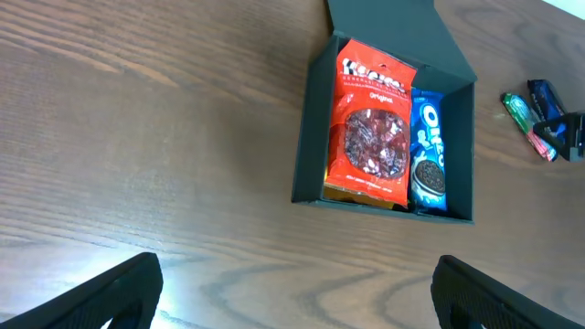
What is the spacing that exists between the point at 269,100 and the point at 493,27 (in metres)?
0.44

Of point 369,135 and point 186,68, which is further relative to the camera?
point 186,68

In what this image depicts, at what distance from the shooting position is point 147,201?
0.31m

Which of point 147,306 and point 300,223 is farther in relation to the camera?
point 300,223

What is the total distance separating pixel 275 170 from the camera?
0.36 meters

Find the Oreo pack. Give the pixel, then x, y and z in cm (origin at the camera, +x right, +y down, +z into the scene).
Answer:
(428, 157), at (16.8, -0.9, 37.4)

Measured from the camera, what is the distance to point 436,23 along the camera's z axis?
43.1 centimetres

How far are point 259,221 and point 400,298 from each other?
0.21 meters

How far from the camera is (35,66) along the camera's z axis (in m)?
0.29

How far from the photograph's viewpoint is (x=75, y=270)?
0.28 m

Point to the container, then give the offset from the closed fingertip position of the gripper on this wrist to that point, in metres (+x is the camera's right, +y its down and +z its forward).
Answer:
(309, 137), offset (0.018, -0.065, 0.250)

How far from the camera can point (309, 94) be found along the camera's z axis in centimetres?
37.2

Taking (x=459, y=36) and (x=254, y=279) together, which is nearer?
(x=254, y=279)

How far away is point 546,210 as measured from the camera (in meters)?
0.49

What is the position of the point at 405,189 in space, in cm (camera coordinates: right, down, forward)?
(12.1, 2.7, 32.4)

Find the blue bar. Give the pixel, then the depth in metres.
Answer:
(546,94), 0.502 metres

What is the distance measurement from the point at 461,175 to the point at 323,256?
198 mm

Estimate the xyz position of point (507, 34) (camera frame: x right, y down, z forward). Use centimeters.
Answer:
(38.2, -23.4, 52.6)

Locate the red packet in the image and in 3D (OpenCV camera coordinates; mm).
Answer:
[373,123], at (82, -43, 312)

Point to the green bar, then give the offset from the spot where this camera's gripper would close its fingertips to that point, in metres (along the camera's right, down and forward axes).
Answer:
(521,114), offset (0.376, -0.116, 0.391)

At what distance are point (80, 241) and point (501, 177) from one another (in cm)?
57.3

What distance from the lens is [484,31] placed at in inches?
20.01
